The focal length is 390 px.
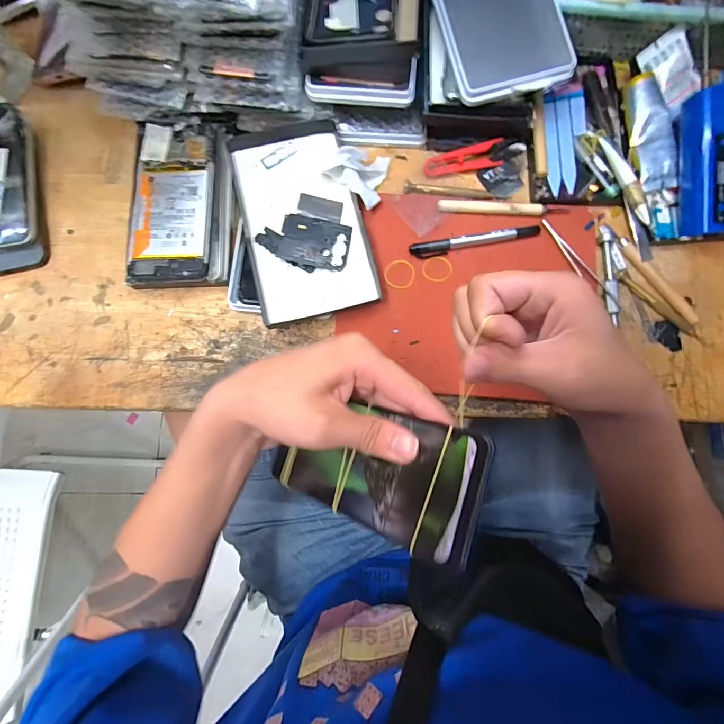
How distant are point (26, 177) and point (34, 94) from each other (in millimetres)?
112

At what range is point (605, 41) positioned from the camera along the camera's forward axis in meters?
0.388

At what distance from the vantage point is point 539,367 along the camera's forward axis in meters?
0.211

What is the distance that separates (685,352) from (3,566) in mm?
931

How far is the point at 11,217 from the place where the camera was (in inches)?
14.39

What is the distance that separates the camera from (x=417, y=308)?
0.371 meters

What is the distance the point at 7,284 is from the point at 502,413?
1.589 ft

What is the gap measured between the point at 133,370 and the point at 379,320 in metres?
0.233

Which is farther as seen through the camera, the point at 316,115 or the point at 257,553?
the point at 257,553

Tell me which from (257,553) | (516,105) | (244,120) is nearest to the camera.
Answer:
(516,105)

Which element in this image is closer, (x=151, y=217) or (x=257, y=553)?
(x=151, y=217)

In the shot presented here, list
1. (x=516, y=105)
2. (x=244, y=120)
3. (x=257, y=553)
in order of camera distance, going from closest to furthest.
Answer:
(x=516, y=105), (x=244, y=120), (x=257, y=553)

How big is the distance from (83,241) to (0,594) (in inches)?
22.43

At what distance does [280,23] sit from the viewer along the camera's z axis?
29.8 centimetres

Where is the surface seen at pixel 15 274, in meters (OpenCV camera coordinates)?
(-0.333, -0.084, 0.374)

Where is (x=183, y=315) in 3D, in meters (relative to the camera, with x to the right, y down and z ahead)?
(-0.170, -0.044, 0.371)

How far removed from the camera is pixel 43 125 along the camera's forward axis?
391mm

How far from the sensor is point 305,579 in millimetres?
460

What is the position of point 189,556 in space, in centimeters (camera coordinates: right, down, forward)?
(-12.5, 14.1, 28.2)

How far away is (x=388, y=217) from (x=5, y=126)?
0.375m

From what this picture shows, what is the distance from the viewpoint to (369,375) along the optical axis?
0.228 meters

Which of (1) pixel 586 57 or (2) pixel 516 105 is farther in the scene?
(1) pixel 586 57

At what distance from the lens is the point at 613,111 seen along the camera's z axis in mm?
392
